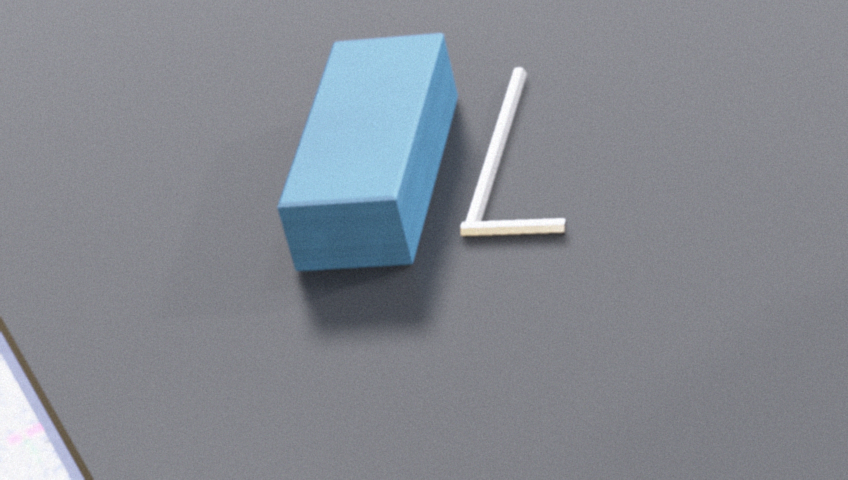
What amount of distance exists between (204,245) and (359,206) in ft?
0.199

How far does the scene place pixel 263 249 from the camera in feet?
2.496

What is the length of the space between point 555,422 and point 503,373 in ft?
0.085

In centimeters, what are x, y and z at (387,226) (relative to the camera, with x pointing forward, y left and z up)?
(73.2, 1.0, 0.4)

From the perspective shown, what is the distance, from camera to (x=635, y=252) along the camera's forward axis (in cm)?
72.4

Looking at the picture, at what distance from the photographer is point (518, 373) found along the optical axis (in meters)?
0.693

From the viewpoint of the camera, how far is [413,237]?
2.434 feet

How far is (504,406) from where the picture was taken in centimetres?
68.4

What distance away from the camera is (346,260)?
2.435 feet

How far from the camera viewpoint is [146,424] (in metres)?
0.707

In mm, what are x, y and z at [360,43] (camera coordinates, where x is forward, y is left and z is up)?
(793, 19, 58)

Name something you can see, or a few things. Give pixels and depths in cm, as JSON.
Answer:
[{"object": "block", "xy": [369, 154], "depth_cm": 74.5}]

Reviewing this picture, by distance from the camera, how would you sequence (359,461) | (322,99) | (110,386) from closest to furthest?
1. (359,461)
2. (110,386)
3. (322,99)

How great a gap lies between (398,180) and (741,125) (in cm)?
10.3

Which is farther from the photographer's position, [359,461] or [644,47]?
[644,47]

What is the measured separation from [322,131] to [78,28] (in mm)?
156

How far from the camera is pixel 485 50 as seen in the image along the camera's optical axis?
0.822 metres
